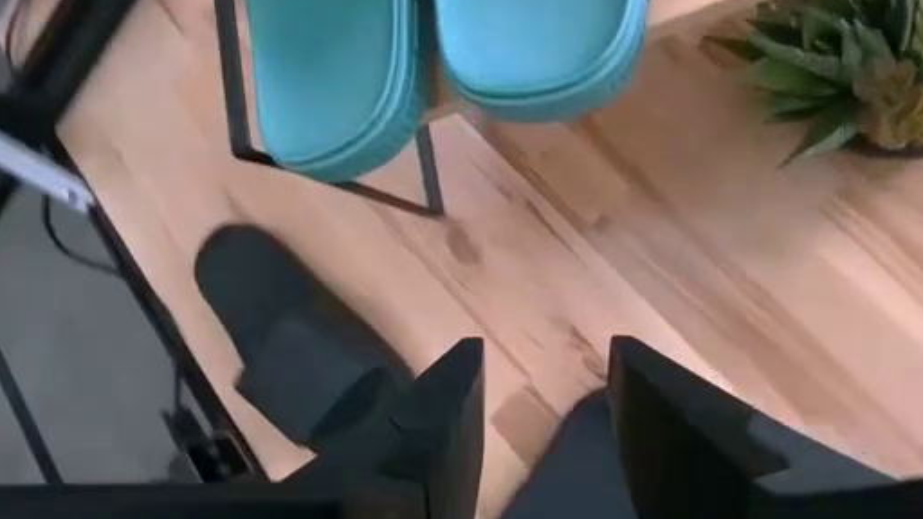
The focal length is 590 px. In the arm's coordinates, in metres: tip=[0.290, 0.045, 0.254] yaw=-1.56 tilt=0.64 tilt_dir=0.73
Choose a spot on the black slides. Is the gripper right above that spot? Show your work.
Black slides: pixel (289, 359)
Where the gripper would land: (714, 334)
Error right in the picture ~ -0.268 m
Error up in the picture ~ -0.019 m
Picture right, in the arm's axes = (cos(yaw), sin(yaw)) = (cos(-1.56), sin(-1.56)) = (0.011, -1.000)
Picture up, in the arm's axes = (-sin(yaw), cos(yaw)) = (1.000, 0.011)
Move = error right * picture right + error up * picture up = -0.268 * (0.011, -1.000) + (-0.019) * (1.000, 0.011) = (-0.022, 0.268) m
Goal = tip + move = (0.290, 0.045) + (-0.022, 0.268) = (0.268, 0.313) m
Distance to move = sqrt((-0.022)**2 + 0.268**2) = 0.269 m
Lined up (within 0.02 m)? 0.269 >= 0.02, so no
